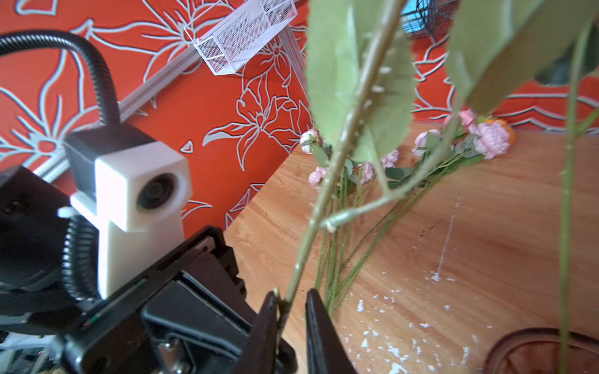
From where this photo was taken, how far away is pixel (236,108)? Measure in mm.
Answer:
Somewhere near 698 mm.
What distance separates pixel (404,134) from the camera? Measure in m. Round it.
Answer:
0.06 m from the camera.
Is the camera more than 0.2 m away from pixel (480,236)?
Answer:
yes
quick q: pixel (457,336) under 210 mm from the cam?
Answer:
no
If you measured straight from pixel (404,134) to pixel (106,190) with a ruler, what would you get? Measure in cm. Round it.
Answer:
That's roughly 12 cm.
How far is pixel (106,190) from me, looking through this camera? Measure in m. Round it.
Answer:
Depth: 0.09 m.
